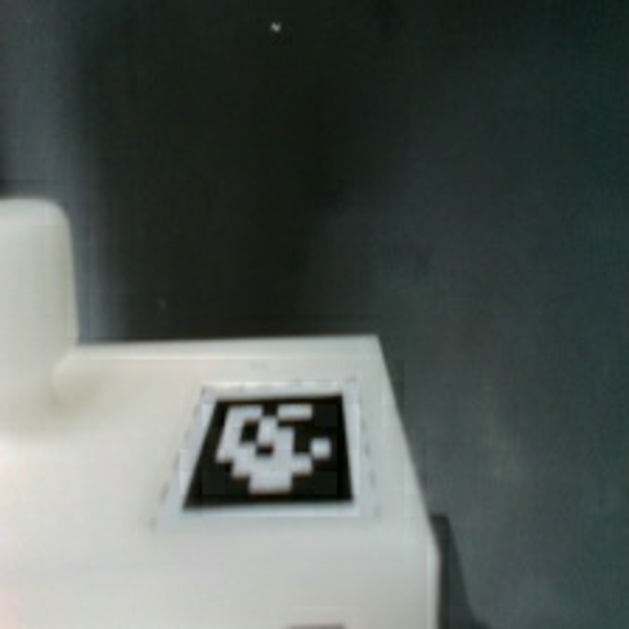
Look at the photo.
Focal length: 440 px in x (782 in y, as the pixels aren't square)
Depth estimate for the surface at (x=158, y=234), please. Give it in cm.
13.2 cm

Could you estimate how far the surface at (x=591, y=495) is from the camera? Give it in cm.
14.3 cm

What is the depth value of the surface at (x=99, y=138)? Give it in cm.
12.8 cm

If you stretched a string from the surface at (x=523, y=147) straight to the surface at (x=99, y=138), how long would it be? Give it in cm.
12.0 cm

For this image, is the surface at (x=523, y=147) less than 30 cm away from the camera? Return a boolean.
True

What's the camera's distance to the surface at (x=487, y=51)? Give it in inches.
4.7 in

